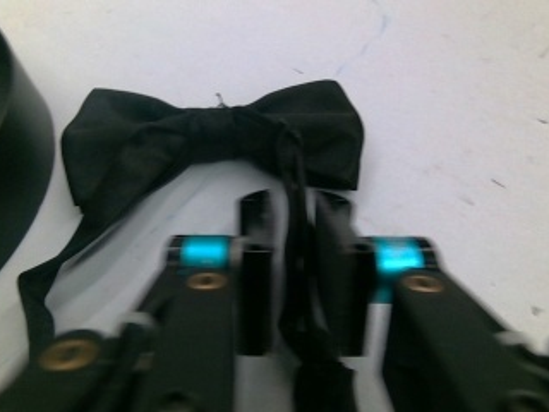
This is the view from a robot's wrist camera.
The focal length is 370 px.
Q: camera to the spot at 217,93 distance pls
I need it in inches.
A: 6.0 inches
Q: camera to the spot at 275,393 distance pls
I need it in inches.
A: 3.6 inches
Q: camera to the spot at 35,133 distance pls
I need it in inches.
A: 4.6 inches
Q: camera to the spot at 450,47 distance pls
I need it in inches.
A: 6.9 inches
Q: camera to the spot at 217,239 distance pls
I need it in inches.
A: 3.1 inches
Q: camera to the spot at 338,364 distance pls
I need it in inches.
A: 3.1 inches
